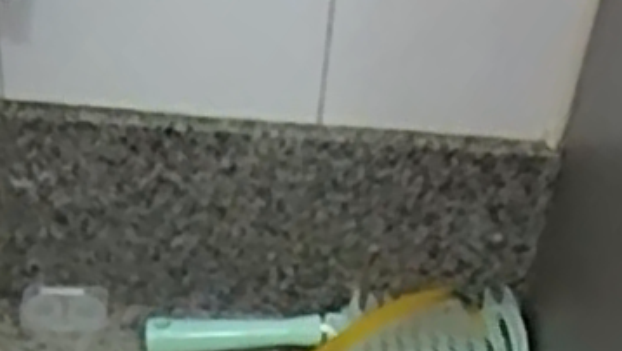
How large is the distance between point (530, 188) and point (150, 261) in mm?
255

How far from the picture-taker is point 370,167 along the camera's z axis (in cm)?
74.4

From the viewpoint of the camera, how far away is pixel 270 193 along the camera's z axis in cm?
75.1

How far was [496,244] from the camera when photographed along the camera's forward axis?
0.776m

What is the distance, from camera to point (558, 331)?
2.563 ft

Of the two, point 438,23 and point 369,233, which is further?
point 369,233

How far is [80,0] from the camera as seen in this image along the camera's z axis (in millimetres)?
690

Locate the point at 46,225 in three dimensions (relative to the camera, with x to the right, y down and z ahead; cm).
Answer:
(-17.1, 3.2, 76.2)

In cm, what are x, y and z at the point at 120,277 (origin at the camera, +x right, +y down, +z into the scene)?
(-12.8, 6.9, 79.1)

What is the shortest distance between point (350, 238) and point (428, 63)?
0.438 ft

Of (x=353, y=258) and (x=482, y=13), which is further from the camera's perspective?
(x=353, y=258)

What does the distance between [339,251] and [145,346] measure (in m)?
0.142

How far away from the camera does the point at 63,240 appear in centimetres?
77.0

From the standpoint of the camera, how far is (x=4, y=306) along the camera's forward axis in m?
0.789

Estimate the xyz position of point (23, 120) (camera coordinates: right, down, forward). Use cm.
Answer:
(-17.6, -3.3, 72.5)

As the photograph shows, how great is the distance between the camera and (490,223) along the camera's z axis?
0.769 metres

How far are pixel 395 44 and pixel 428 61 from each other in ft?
0.076

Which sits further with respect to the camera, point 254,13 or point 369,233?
point 369,233

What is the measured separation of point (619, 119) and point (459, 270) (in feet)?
0.487

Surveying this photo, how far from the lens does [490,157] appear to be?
747mm

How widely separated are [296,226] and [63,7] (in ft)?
0.667
